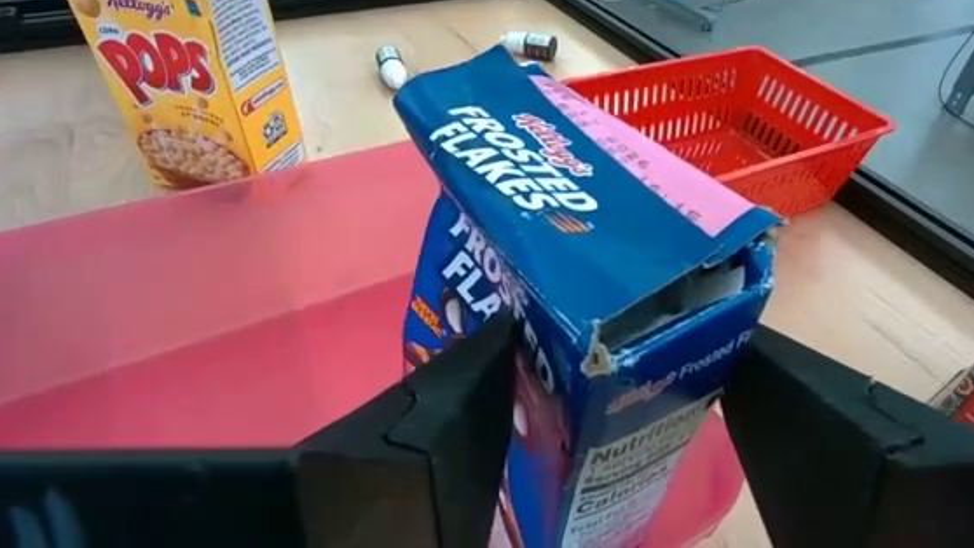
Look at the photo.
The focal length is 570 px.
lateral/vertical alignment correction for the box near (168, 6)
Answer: left 179 mm, then up 64 mm
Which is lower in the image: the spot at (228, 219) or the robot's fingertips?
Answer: the robot's fingertips
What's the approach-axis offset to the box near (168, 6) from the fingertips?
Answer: around 165 mm
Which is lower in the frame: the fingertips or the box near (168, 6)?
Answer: the fingertips
